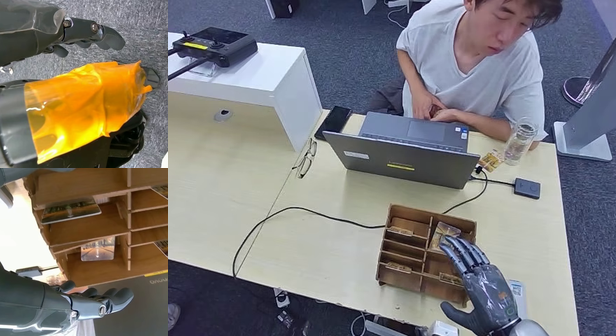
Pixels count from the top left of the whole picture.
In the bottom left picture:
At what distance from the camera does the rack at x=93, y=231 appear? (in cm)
20.3

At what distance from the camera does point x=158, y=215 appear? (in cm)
20.4

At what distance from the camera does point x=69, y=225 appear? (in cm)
21.3

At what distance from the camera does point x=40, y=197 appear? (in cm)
17.2

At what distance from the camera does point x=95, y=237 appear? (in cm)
19.7

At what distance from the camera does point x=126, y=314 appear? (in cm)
32.3

